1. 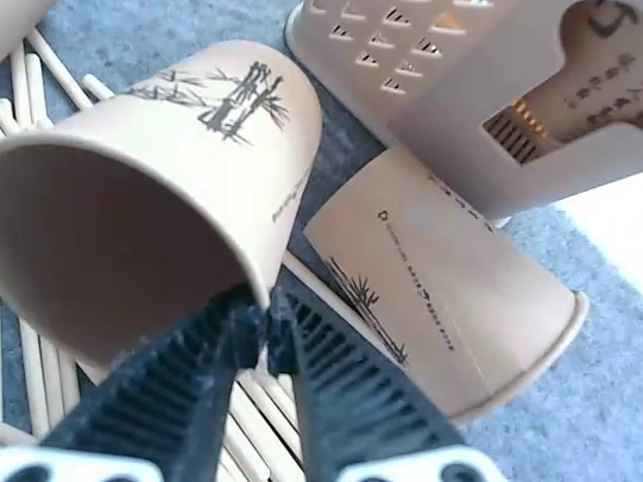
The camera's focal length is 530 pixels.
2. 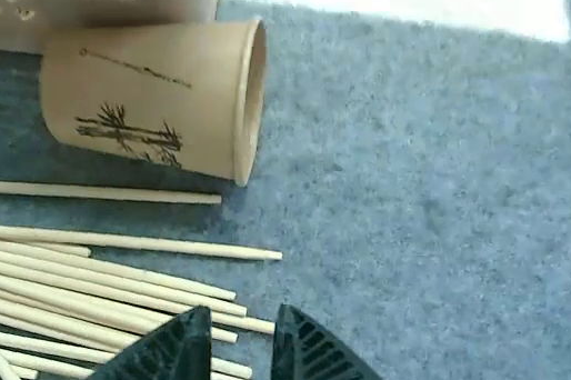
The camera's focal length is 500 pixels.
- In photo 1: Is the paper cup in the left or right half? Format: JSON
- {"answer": "right"}
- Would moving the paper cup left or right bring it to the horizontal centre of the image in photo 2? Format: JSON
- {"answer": "right"}
